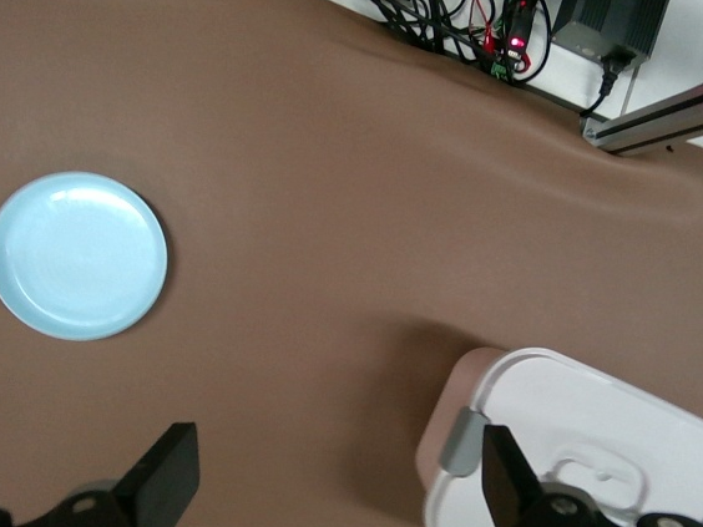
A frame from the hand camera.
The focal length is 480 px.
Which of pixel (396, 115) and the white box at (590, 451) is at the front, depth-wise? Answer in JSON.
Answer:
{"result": "white box at (590, 451)"}
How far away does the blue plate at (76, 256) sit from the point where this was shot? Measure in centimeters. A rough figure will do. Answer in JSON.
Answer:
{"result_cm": 56}
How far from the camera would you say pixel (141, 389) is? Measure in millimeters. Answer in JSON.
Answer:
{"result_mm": 575}
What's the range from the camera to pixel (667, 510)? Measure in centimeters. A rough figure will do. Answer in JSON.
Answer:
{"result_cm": 50}
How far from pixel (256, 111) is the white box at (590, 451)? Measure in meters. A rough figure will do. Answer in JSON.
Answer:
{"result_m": 0.53}
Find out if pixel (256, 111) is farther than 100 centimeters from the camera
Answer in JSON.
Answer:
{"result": false}
